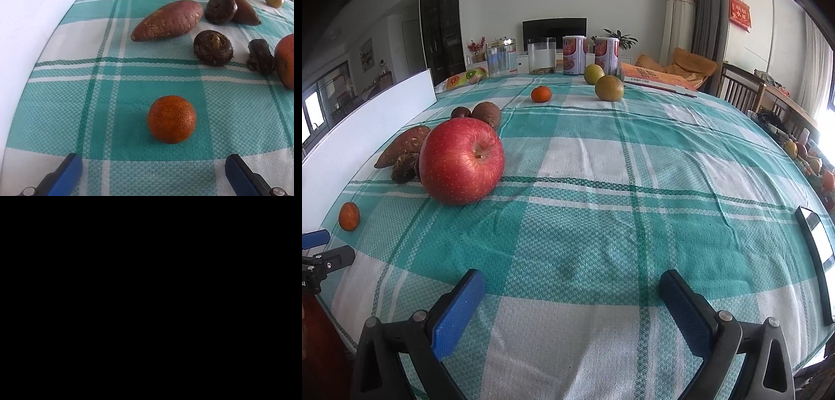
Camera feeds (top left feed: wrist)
How wide does the small orange at [171, 119] measure?
Options: 11 cm | 3 cm | 2 cm | 6 cm
3 cm
Tell me the distance between the camera and the small orange at [171, 119].
Options: 10 cm | 44 cm | 21 cm | 89 cm
10 cm
Could you estimate how far the sweet potato at [168, 20] is from the camera?
Options: 16 cm | 46 cm | 27 cm | 9 cm
16 cm
